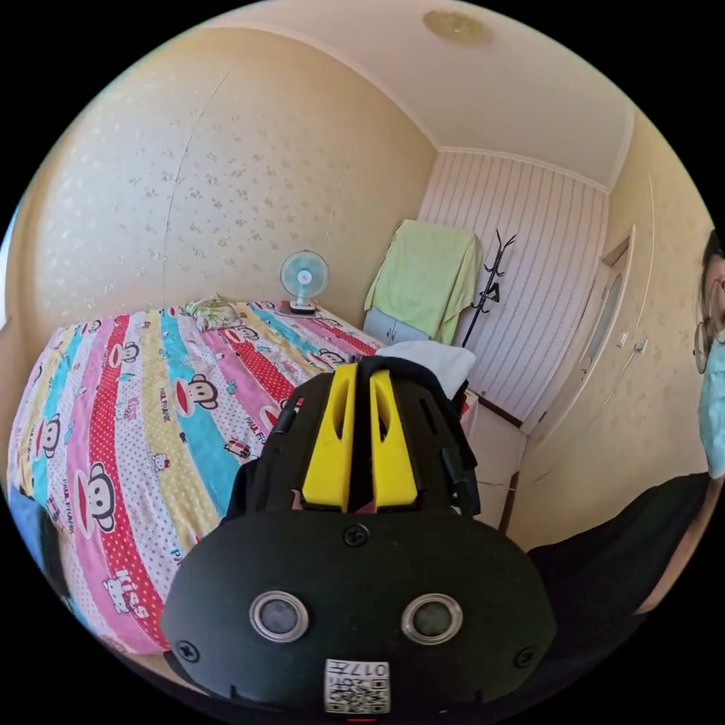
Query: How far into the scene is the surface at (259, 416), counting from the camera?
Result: 75.4cm
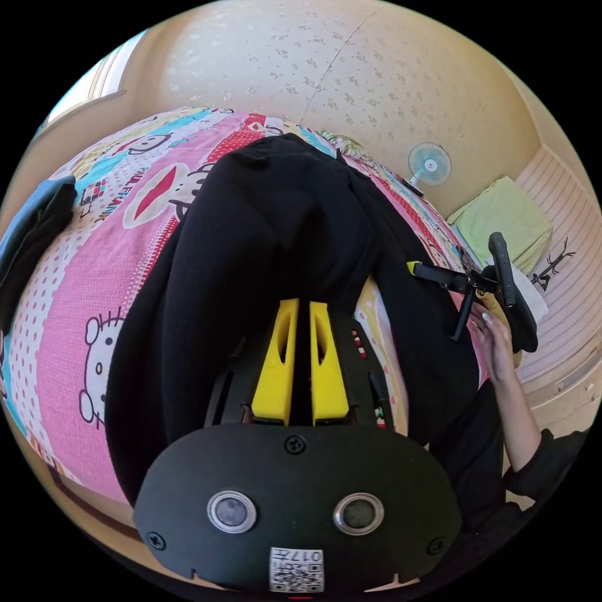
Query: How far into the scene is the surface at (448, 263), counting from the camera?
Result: 60.6cm
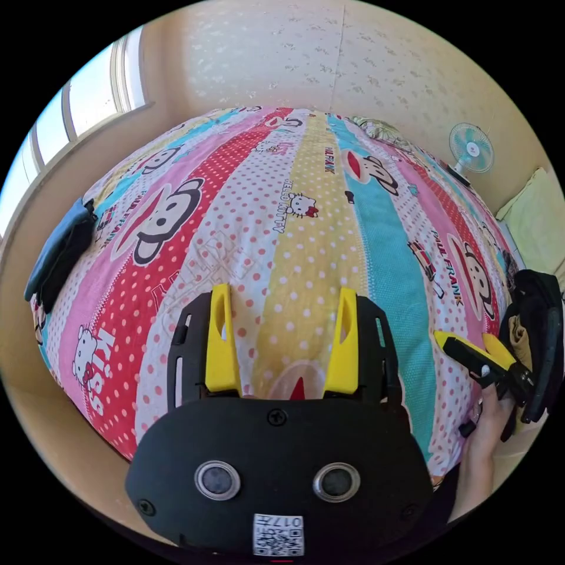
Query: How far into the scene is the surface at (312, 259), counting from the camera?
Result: 22.6cm
